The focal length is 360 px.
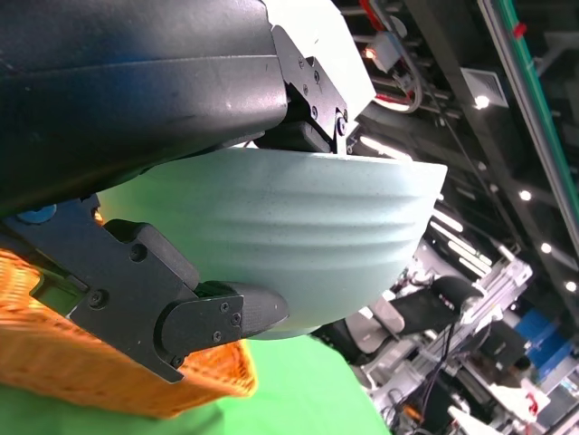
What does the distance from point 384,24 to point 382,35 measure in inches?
7.08

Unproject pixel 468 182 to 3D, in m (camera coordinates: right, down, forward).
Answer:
(2.613, -0.538, 5.323)

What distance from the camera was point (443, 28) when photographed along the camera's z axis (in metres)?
3.29

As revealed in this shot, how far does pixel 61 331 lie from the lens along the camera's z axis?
0.789ft

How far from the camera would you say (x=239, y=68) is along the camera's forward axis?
0.09 m

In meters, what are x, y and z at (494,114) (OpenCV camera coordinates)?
(2.194, -1.139, 3.864)

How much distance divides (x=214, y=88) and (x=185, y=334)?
0.236 ft

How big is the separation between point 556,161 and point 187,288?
441.8 centimetres

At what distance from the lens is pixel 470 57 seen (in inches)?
139.54

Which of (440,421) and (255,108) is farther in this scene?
(440,421)

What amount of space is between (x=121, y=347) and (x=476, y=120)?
15.001 ft

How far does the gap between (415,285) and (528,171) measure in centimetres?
305.7

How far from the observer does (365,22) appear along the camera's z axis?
4221 millimetres

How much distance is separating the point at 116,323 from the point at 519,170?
5066mm

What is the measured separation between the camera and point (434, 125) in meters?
5.05

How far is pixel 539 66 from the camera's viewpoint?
3037mm

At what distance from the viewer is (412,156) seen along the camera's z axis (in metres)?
5.71

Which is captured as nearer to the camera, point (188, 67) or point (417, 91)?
point (188, 67)

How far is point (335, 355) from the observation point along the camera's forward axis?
2.651 ft

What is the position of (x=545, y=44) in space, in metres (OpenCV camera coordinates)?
(2.117, -1.461, 2.953)

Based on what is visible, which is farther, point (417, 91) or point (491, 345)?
point (417, 91)

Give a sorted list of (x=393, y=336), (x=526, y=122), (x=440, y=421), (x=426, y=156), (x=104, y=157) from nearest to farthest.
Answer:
(x=104, y=157) → (x=393, y=336) → (x=440, y=421) → (x=526, y=122) → (x=426, y=156)

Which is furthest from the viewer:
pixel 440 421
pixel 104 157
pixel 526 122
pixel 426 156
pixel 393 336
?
pixel 426 156
